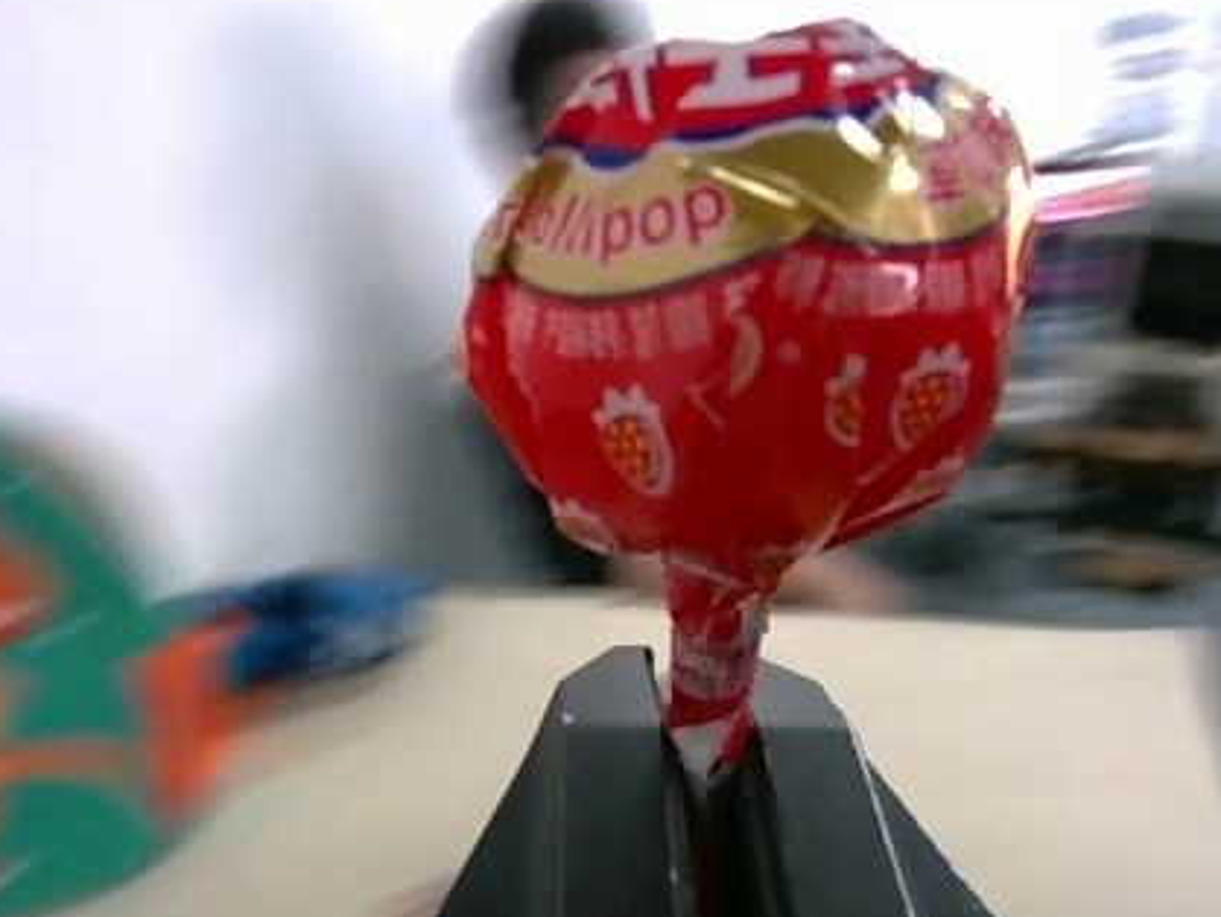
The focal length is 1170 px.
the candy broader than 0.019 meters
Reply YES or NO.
YES
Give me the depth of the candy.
~0.067 meters
